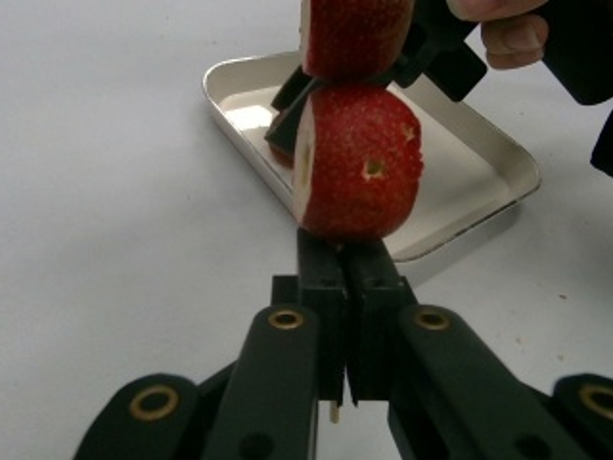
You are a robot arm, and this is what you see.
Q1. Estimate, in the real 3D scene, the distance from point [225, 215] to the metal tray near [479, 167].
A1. roughly 15.7 cm

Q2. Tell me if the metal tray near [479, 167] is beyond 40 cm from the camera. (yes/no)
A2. no

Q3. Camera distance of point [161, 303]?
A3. roughly 14.7 cm

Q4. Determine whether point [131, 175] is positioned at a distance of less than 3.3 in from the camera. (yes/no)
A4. no

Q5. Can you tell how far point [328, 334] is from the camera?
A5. roughly 7.8 cm

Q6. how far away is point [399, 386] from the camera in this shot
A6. roughly 7.3 cm

